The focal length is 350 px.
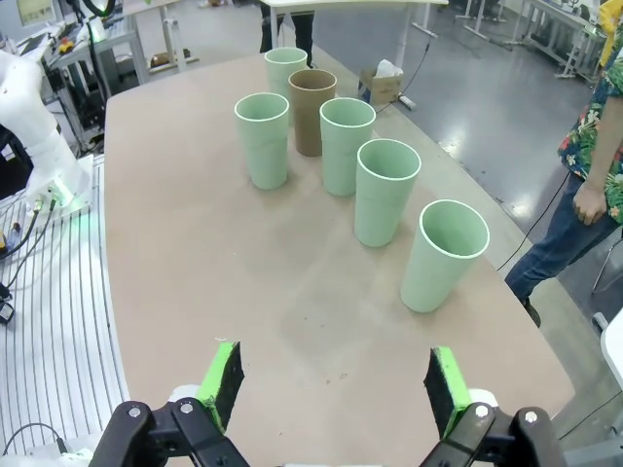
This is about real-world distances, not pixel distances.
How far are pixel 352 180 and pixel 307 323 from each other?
263 millimetres

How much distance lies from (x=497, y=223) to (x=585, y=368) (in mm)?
961

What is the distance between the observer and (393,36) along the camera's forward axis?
11.219ft

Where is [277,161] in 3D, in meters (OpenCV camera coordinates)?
(-0.058, -0.145, 0.591)

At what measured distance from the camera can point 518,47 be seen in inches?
147.03

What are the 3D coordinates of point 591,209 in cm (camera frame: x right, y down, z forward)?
(69.1, -8.7, 65.8)

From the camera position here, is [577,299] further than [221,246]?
Yes

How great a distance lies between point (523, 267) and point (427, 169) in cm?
104.9

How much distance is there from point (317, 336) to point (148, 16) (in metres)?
4.431

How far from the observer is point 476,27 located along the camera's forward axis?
12.571 ft

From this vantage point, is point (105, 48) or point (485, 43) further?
point (485, 43)

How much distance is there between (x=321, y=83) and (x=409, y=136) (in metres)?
1.795

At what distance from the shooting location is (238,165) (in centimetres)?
68.2

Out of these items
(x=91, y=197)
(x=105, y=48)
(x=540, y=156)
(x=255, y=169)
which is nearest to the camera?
(x=255, y=169)

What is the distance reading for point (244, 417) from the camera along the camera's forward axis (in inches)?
16.01

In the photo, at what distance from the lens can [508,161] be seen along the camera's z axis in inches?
84.39

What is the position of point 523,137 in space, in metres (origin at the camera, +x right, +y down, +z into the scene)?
(1.692, -0.858, 2.329)

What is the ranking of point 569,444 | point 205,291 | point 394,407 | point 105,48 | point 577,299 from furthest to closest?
point 105,48 > point 577,299 > point 569,444 > point 205,291 > point 394,407

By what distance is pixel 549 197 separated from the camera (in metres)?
1.949

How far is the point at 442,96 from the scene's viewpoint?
2.603m

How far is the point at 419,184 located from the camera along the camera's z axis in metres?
0.652

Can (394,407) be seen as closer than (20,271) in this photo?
Yes

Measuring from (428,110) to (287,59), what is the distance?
212.6 cm
